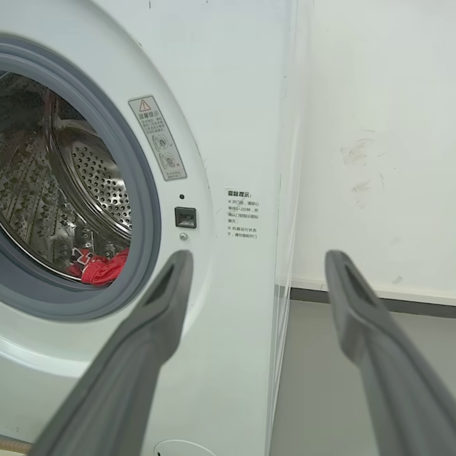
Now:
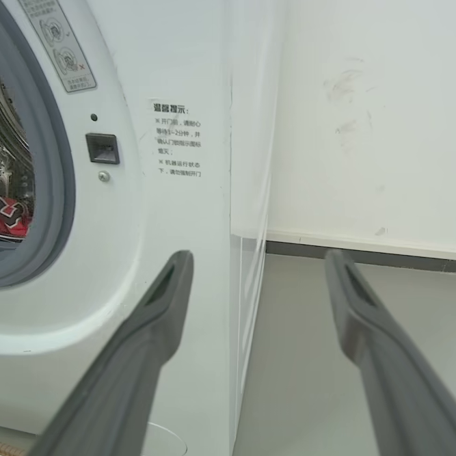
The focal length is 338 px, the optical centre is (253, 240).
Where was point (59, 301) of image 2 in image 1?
hidden
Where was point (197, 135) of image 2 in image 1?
[255, 211]
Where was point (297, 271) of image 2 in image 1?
[319, 316]
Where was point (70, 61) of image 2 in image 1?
[170, 161]
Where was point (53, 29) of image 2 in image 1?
[161, 141]
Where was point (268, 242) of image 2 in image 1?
[292, 289]
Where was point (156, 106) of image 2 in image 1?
[229, 192]
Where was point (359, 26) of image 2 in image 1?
[370, 105]
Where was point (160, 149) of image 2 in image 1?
[229, 219]
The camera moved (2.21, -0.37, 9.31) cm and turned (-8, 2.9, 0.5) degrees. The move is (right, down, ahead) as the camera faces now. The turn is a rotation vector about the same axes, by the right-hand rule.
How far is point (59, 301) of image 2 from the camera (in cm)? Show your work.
Match in image 1: hidden, so can't triangulate
Estimated depth ≈ 35.4 cm
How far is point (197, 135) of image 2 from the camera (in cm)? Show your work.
Match in image 1: (255, 211)
Lens distortion: small
Without the rotation = (255, 211) rotated by (8, -2.9, -0.5) degrees = (237, 163)
Parallax in x = 237 - 197 = 40 px
Pixels from centre = 237 - 253 = -16 px
Depth = (focal length × move right - pixels from centre × move ahead) / parallax = (338 × 2.21 - (-16) × 9.31) / 40 = (746.98 - (-148.96)) / 40 = 895.94 / 40 = 22.4 cm
